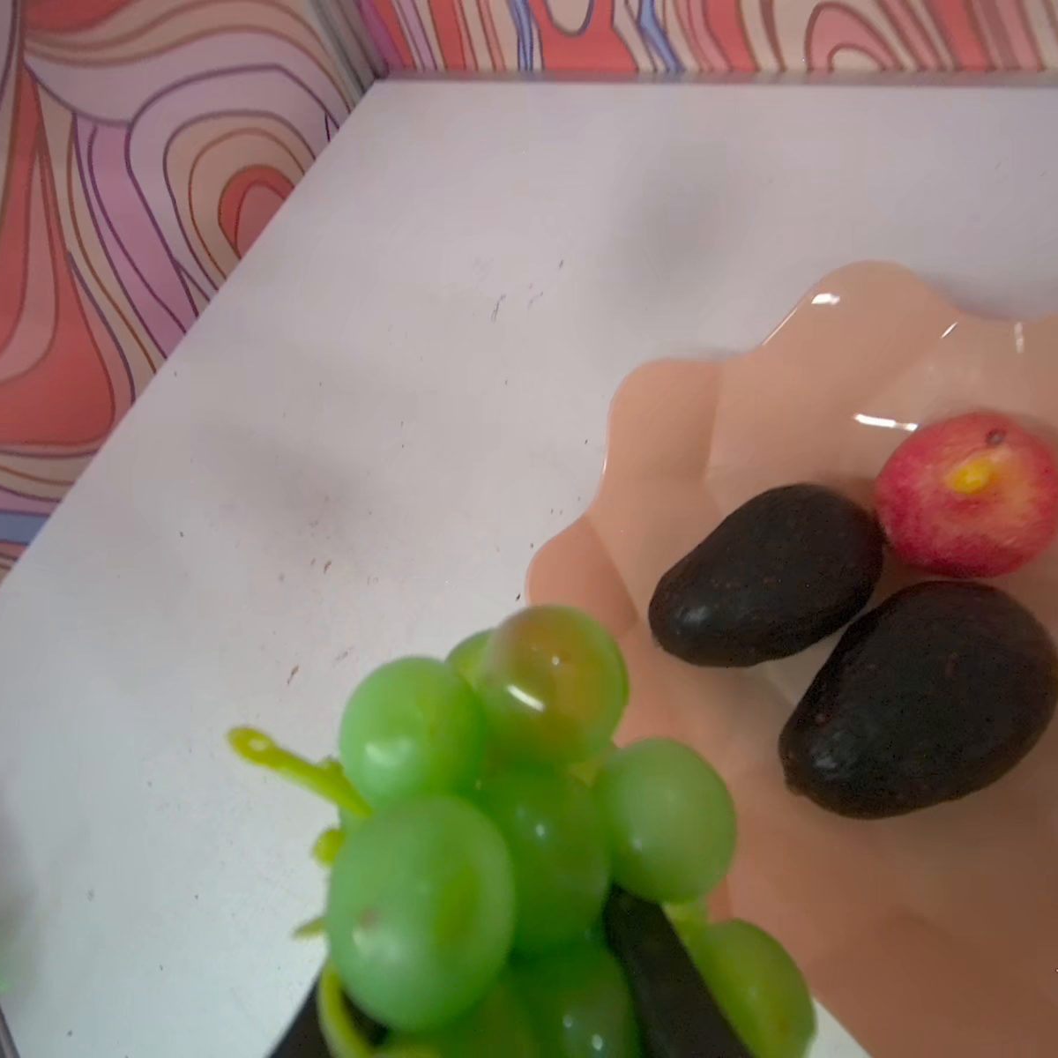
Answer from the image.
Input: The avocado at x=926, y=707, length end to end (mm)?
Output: My estimate is 86 mm.
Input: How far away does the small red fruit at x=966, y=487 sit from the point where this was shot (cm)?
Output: It's 20.8 cm away.
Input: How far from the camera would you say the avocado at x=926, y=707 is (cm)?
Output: That's 19.0 cm.
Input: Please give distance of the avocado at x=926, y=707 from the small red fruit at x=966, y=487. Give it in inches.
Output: Somewhere around 3.0 in.
